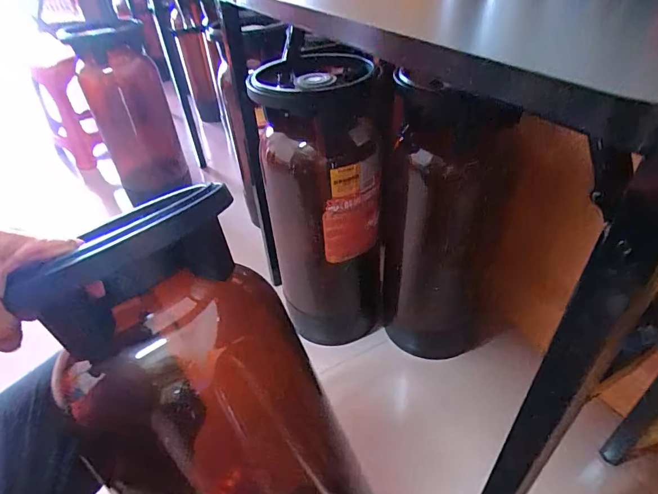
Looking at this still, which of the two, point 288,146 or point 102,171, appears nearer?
point 288,146

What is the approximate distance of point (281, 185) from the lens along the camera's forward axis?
0.832m

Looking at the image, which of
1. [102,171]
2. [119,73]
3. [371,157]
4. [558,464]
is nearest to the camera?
[371,157]

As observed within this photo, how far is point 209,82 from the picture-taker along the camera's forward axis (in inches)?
78.64

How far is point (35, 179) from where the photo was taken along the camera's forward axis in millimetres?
1906

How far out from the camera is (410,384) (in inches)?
35.84

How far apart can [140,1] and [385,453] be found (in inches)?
78.33

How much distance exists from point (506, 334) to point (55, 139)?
6.293ft

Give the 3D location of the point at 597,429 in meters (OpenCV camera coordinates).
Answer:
(0.507, 0.345, 0.777)

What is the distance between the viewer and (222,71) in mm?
1148

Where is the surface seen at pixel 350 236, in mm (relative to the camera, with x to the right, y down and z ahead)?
(41, -21, 780)

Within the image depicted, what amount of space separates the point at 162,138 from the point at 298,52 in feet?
2.688

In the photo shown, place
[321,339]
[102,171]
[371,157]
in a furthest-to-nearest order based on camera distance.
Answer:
[102,171] > [321,339] > [371,157]

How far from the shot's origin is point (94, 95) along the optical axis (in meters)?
1.290

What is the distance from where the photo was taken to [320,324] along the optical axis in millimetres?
1024

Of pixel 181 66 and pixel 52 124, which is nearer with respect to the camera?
pixel 52 124

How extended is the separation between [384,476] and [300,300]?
0.433 meters

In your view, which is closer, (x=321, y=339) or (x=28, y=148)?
(x=321, y=339)

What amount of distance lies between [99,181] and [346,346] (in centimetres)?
134.1

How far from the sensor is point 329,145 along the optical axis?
0.722 metres

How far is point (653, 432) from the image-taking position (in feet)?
2.170

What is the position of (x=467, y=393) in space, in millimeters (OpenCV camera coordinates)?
(294, 310, 873)

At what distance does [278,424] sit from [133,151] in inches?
48.85
